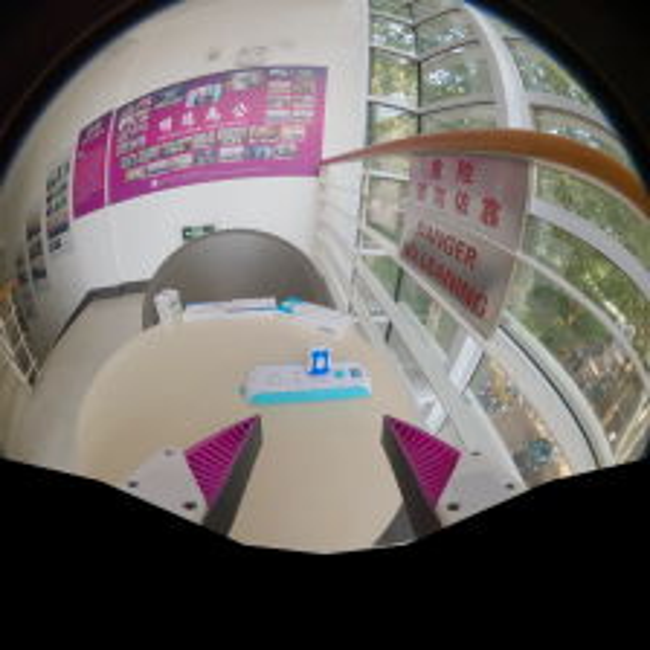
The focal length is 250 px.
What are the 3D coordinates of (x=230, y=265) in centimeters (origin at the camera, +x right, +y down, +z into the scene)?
(-44.1, -27.3, 110.8)

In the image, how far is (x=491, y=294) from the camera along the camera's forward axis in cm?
35.7

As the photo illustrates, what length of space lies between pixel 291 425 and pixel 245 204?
218.7 cm

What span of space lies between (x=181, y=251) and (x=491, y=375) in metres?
2.118

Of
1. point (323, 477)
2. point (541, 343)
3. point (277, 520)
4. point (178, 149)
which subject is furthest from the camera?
point (178, 149)

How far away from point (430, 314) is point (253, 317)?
93.72 inches

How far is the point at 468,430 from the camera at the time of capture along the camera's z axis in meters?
0.402

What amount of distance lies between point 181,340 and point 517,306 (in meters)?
1.740

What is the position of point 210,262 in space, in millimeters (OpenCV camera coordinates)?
(-536, -286, 1076)

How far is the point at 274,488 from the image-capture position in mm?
253

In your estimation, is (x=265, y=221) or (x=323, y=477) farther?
(x=265, y=221)

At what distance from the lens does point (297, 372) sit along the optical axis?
389 millimetres

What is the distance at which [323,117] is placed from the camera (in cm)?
165.2

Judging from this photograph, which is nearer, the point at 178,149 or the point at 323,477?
the point at 323,477

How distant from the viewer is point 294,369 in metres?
0.392

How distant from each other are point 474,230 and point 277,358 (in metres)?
0.427

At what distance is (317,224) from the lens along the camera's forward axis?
2.176m

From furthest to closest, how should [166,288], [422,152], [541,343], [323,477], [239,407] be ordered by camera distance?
[541,343] → [166,288] → [422,152] → [239,407] → [323,477]

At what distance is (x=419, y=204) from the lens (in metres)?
0.553

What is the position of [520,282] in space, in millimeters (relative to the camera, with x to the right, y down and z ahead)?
(1230, -259, 1225)

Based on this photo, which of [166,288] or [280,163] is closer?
[166,288]

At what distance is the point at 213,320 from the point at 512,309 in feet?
5.509

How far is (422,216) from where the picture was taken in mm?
546
